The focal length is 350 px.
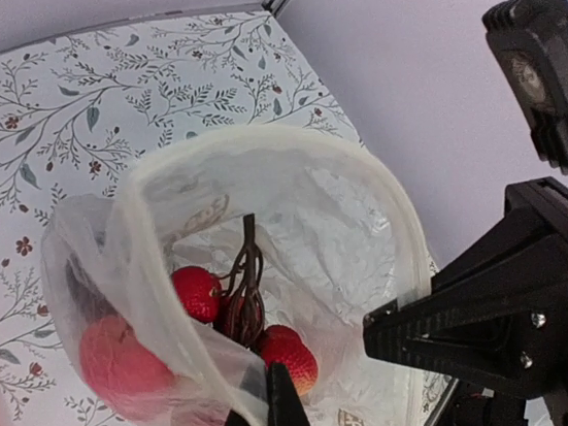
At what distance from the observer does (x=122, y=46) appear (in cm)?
37.6

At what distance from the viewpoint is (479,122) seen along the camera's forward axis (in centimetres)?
46.2

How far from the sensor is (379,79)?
540mm

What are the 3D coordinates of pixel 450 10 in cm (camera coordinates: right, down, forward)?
(24.6, -28.8, 41.2)

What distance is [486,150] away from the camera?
1.552ft

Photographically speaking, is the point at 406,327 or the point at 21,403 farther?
the point at 21,403

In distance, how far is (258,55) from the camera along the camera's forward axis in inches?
19.67

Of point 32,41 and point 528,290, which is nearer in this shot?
point 528,290

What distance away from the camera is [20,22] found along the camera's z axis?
0.931 feet

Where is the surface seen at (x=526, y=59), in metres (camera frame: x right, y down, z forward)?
(0.068, -0.042, 0.076)

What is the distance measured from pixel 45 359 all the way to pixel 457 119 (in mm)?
596

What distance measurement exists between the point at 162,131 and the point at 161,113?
0.080 feet

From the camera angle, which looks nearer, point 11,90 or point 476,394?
point 11,90

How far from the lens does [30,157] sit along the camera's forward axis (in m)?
0.280

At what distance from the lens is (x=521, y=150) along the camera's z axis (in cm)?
43.6

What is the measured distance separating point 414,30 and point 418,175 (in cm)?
24.0

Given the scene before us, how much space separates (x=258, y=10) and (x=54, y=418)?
641 millimetres

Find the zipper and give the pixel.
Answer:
[249,136]
